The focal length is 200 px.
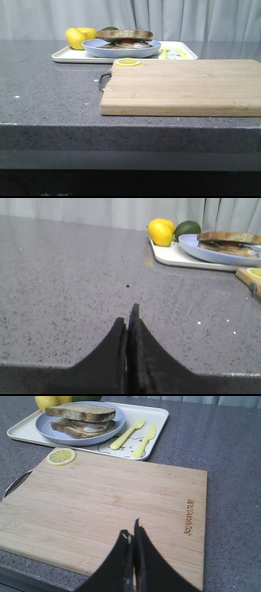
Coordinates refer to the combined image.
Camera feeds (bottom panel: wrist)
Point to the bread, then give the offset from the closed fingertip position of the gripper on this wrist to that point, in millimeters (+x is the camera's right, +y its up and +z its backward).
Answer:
(80, 412), offset (-110, 200, -329)

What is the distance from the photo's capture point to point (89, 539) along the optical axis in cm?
28.5

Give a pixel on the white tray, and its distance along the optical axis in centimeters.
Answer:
(160, 413), 59.8 centimeters

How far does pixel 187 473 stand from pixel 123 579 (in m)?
0.34

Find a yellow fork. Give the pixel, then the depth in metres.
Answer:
[127,433], 0.505 metres

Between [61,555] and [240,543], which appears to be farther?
[240,543]

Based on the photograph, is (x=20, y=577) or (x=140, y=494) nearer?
(x=20, y=577)

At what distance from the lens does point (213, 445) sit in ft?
1.57

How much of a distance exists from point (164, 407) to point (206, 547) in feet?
1.61

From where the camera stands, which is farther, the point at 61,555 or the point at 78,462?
the point at 78,462

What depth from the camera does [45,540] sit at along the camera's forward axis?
0.938ft

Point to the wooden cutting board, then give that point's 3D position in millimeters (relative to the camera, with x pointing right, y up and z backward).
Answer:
[114,506], at (-24, -28, -327)

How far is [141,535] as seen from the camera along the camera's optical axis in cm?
10.2

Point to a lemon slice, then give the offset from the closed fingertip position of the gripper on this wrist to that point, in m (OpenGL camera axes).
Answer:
(61,457), offset (-0.146, 0.099, -0.306)

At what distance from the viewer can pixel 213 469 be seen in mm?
415

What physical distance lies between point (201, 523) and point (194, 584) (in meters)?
0.09

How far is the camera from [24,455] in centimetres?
46.5

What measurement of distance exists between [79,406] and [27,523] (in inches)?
12.83

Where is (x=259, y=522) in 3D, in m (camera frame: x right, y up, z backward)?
(0.205, -0.053, -0.318)

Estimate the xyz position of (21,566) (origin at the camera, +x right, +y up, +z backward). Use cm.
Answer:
(-14.5, -10.4, -27.3)

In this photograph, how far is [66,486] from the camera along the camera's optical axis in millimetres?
364

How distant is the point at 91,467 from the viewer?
40.2 cm

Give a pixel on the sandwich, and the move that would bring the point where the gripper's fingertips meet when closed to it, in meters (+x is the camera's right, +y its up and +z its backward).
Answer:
(82,421), offset (-0.116, 0.194, -0.367)
